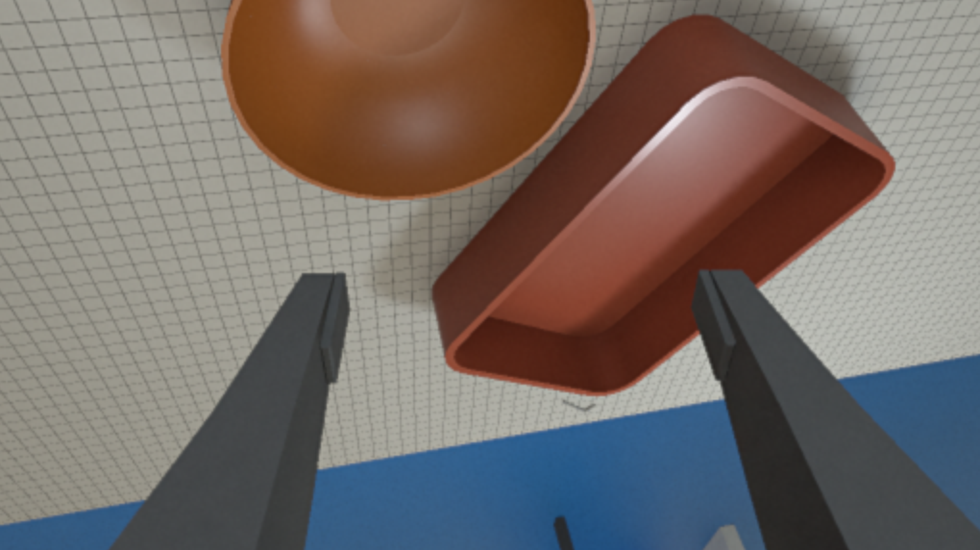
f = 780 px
Please report the left/right offset of the bowl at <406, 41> from the gripper. Measure in centimetres. left: 4.7
How far must the end effector move forward until its tips are level with the bowl, in centimetres? 28.2
How far would my fingertips travel in a straight line to get to the point at <371, 208>, in centimetres? 37.3
